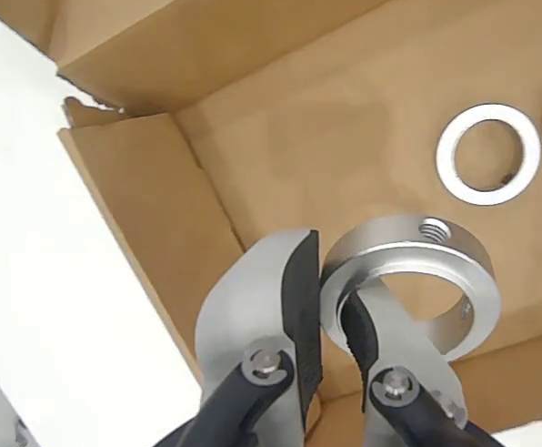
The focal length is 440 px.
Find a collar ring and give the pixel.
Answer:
(431, 262)

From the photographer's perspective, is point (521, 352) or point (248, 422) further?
point (521, 352)

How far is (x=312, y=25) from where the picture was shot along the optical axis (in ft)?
0.73

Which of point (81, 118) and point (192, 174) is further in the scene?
point (192, 174)

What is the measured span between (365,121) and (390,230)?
0.13 meters

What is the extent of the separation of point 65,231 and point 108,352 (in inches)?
3.59

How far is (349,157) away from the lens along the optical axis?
24.1 cm

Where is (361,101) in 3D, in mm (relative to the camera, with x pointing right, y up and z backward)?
(48, 64, -234)

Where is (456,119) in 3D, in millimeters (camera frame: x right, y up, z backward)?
(91, 52, -210)

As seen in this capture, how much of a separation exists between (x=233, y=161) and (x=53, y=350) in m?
0.20

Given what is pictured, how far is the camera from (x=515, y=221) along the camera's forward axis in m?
0.22

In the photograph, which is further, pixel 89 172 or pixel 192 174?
pixel 192 174

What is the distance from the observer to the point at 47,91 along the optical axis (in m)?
0.29

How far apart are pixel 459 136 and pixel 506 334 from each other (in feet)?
0.39

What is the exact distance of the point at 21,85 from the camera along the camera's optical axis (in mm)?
294

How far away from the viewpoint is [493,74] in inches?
8.39

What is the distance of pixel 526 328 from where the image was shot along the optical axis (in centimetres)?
23.1

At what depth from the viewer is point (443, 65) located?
21.9 centimetres
